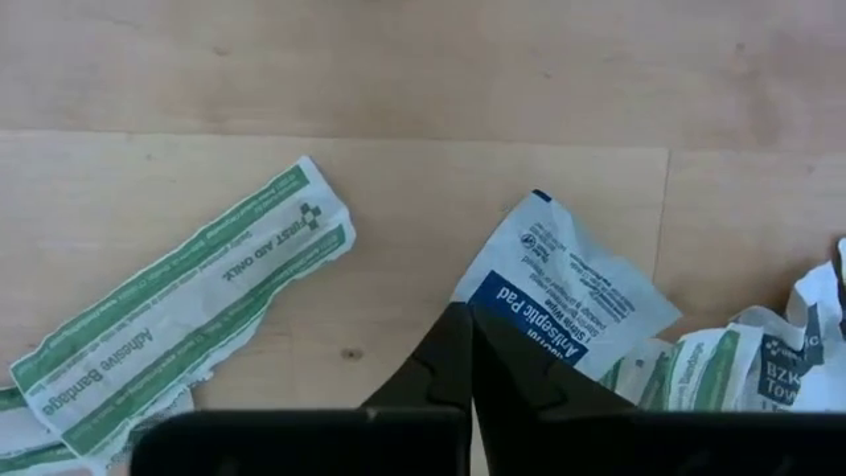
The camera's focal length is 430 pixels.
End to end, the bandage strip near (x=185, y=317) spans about 87 millimeters.
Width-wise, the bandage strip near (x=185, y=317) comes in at 29 millimeters.
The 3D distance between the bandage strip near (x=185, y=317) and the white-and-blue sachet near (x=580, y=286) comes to 101 millimeters.
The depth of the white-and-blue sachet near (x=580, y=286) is 116 millimeters.
